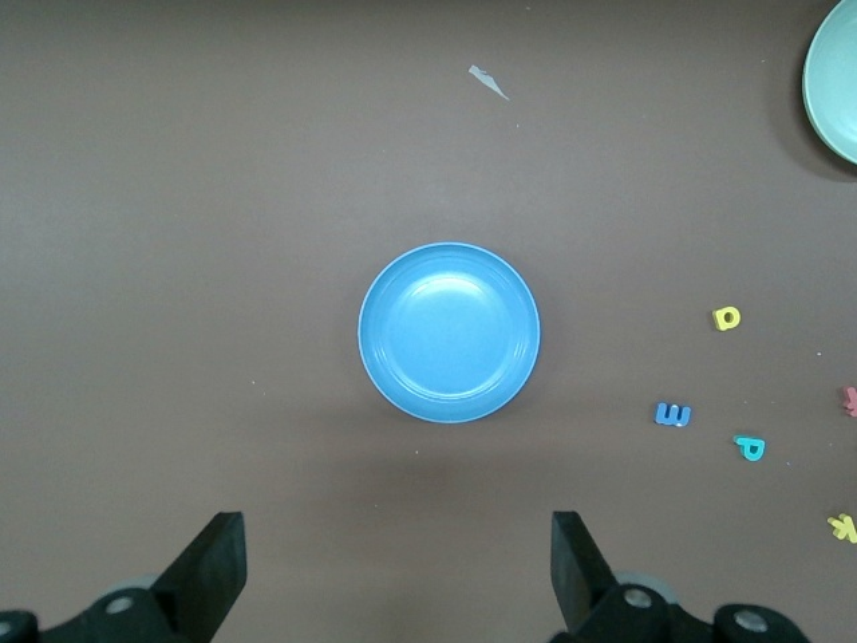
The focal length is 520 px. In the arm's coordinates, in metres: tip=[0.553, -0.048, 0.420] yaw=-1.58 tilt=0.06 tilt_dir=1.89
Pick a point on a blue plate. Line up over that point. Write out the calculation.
Blue plate: pixel (447, 327)
Where the gripper would land: (443, 342)
Error right in the image ≈ 0.005 m
Error up in the image ≈ 0.017 m
Image right, in the arm's axes = (cos(yaw), sin(yaw)) = (cos(-1.58), sin(-1.58)) = (-0.009, -1.000)
Image up, in the arm's axes = (-sin(yaw), cos(yaw)) = (1.000, -0.009)
Move = error right × image right + error up × image up = 0.005 × (-0.009, -1.000) + 0.017 × (1.000, -0.009) = (0.017, -0.005) m
Target = tip + move = (0.553, -0.048) + (0.017, -0.005) = (0.570, -0.053) m
Length of the move = √(0.017² + (-0.005)²) = 0.018 m
Lined up before the move (within 0.02 m)? 0.018 < 0.02, so yes
